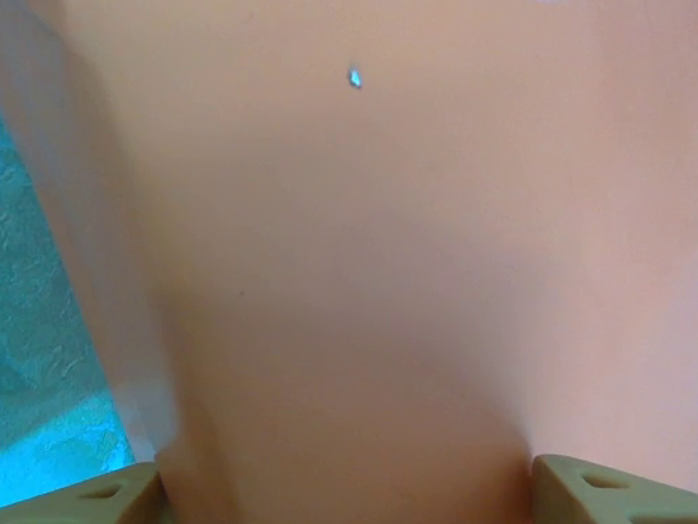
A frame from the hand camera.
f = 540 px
<question>What's the z-distance of the paper at (389,233) from the camera?
(a) 9.9 cm
(b) 21.1 cm</question>
<answer>a</answer>
<question>Next, the distance between the paper at (389,233) and the spot at (179,491).
(a) 5.7 cm
(b) 10.2 cm
(c) 18.3 cm</question>
<answer>a</answer>
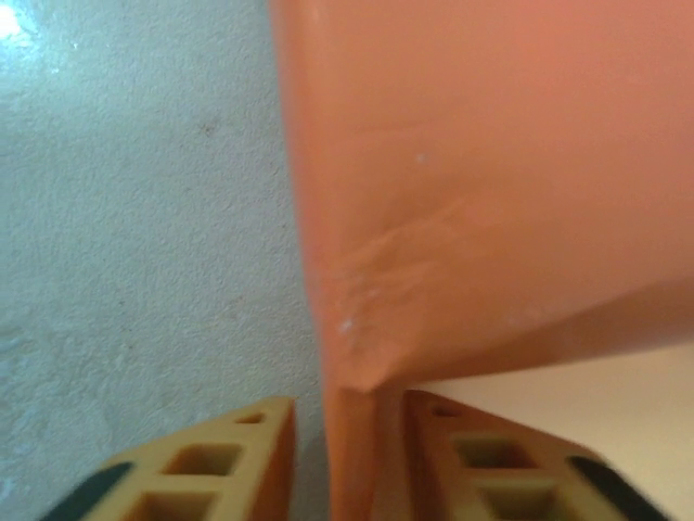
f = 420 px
<question>What's the z-distance of the gift box at (591,402) from the camera?
(a) 10.4 cm
(b) 41.4 cm
(c) 16.5 cm
(d) 26.1 cm</question>
<answer>a</answer>
<question>Next, the distance between the spot at (537,248) and the gift box at (591,402).
(a) 7.5 cm
(b) 4.1 cm
(c) 2.2 cm</question>
<answer>b</answer>
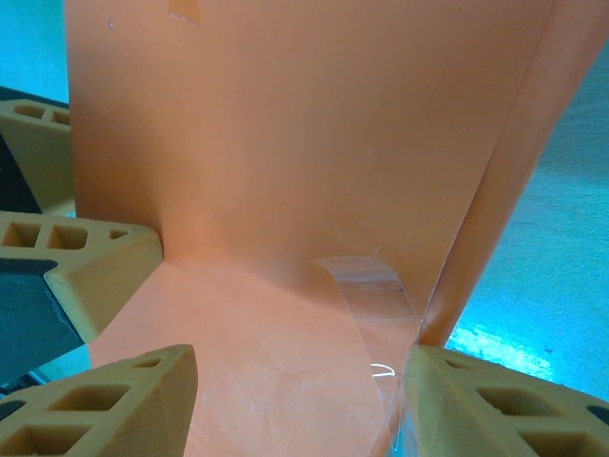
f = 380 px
<question>What's the z-distance of the spot at (571,380) from the camera?
(a) 14.0 cm
(b) 8.1 cm</question>
<answer>a</answer>
<question>Next, the distance between the spot at (310,268) and the spot at (90,285).
(a) 6.6 cm
(b) 3.6 cm
(c) 12.2 cm</question>
<answer>a</answer>
